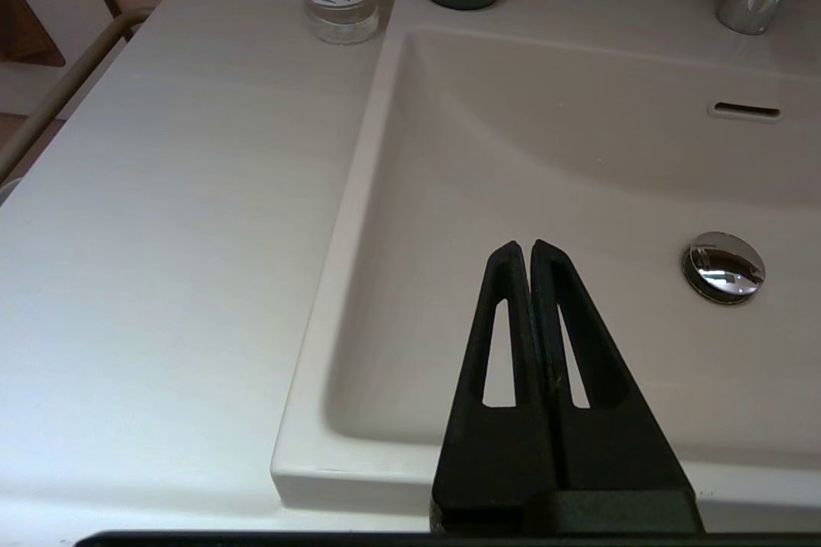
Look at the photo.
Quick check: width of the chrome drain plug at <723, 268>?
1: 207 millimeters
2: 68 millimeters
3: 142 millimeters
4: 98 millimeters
2
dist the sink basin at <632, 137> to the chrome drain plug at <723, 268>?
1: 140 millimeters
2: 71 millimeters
1
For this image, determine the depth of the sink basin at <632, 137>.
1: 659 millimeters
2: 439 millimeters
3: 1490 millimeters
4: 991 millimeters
2
